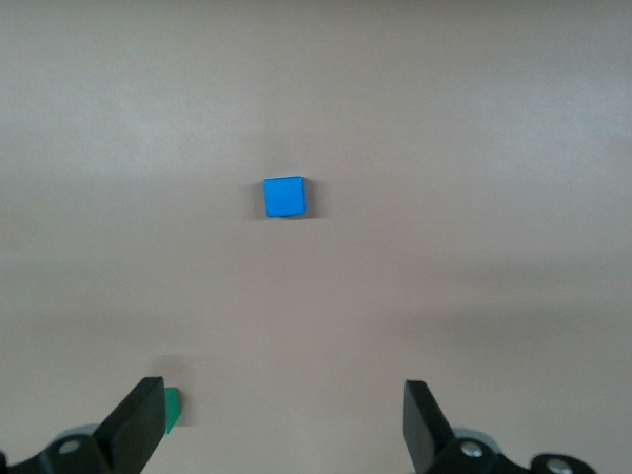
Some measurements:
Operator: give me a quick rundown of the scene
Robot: A blue cube sits on a plain greyish-beige surface, above the middle of the frame. Two black gripper fingers come in from the bottom corners, and a green block is partly hidden behind the left one. The rest of the surface is empty.
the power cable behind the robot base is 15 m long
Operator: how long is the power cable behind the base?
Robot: The power cable behind the base is 15 m long.
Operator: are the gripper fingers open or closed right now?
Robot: The gripper fingers are wide open.
Operator: Give me the direct distance from the blue cube seen at 283,196 to the green cube seen at 173,410. (Unit: centimetres) No need to be exact.
Robot: 35
Operator: What's the depth to the point at 122,285? (Unit: centimetres) No need to be exact.
Robot: 60
Operator: From the camera, how far is the blue cube seen at 283,196? (Unit: centimetres) No need to be exact.
Robot: 53
Operator: How far away from the viewer does the point at 415,355 sit? (Unit: centimetres) No need to be exact.
Robot: 60
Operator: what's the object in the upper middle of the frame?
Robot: A small blue cube
